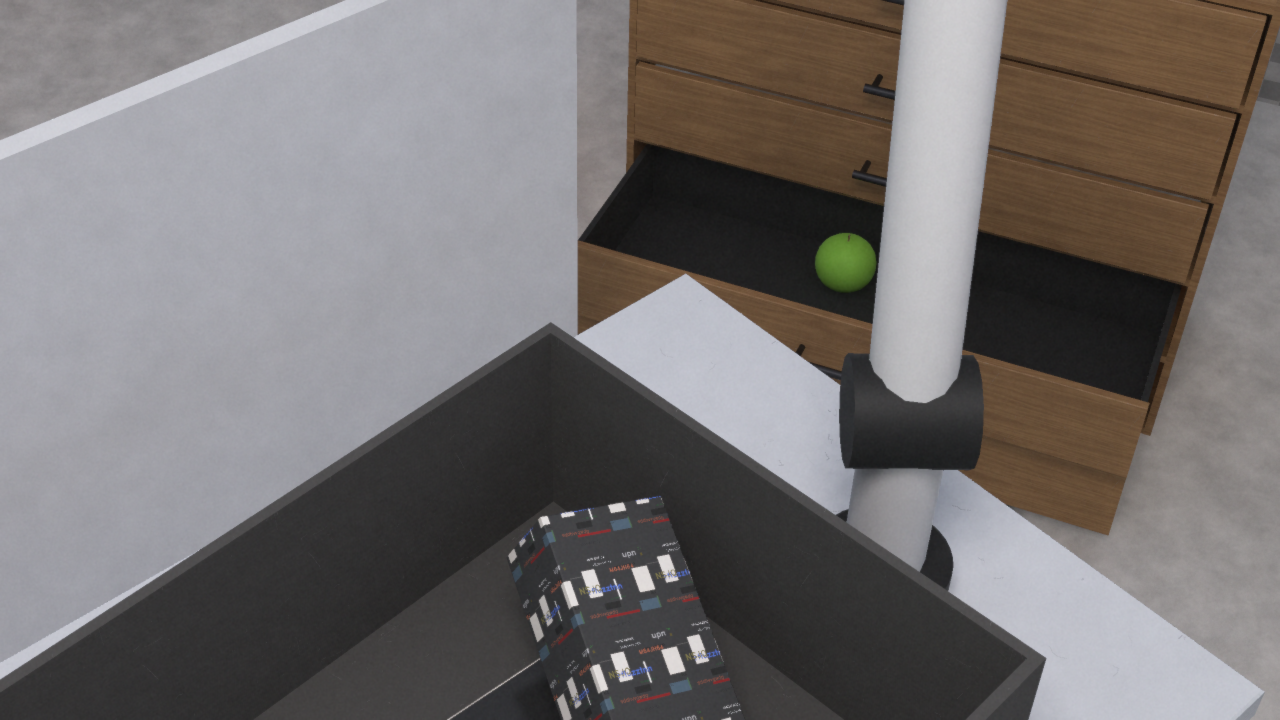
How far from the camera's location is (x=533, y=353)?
45.75 inches

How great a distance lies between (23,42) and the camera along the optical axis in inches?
114.69

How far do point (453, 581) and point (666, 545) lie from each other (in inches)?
7.49

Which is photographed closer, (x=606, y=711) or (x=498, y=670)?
(x=606, y=711)

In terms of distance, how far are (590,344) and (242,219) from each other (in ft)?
0.96

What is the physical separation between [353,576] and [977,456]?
1.345 feet

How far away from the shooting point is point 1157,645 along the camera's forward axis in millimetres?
1197

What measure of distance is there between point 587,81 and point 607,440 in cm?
176.2

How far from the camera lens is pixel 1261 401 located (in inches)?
92.08

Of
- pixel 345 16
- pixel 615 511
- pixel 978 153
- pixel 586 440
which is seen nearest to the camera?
pixel 978 153

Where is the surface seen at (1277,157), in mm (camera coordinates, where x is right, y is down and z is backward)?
(1011, -321, -2751)

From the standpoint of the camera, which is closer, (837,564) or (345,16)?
(837,564)

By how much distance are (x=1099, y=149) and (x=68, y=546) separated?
1251 millimetres

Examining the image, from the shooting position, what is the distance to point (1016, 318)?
2.24 metres

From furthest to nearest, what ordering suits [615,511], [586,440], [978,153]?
[586,440], [615,511], [978,153]

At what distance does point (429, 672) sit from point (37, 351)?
0.37m

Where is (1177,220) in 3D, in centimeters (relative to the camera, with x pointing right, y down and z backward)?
(63.5, -16.5, -204.9)

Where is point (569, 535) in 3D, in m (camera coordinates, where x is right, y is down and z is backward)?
(-0.044, 0.109, -1.082)

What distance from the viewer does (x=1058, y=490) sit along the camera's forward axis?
2.12 m

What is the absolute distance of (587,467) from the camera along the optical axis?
1.22 m

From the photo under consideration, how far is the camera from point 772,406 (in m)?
1.36

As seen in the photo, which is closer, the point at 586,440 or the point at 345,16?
the point at 586,440

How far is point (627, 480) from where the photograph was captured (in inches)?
46.79
